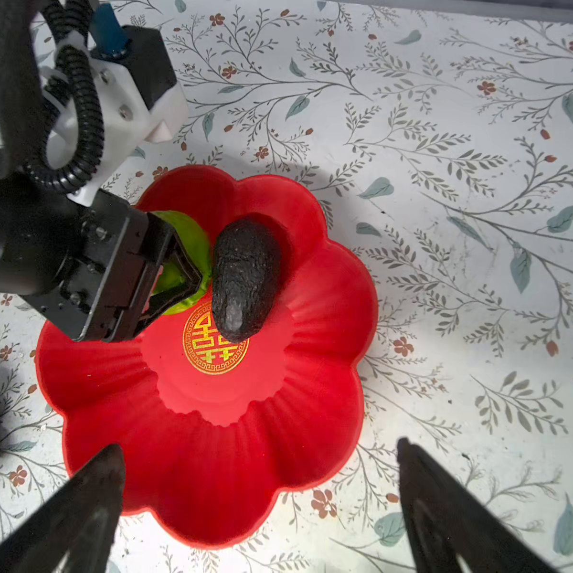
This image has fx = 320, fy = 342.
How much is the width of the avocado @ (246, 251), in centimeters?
around 5.0 centimeters

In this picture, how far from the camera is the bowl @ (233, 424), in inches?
around 10.1 inches

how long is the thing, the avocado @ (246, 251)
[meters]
around 0.088 meters

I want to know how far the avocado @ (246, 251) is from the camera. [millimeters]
around 239 millimeters

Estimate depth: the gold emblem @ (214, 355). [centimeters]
around 27.6 centimeters

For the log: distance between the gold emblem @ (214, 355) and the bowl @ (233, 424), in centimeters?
around 5.5 centimeters

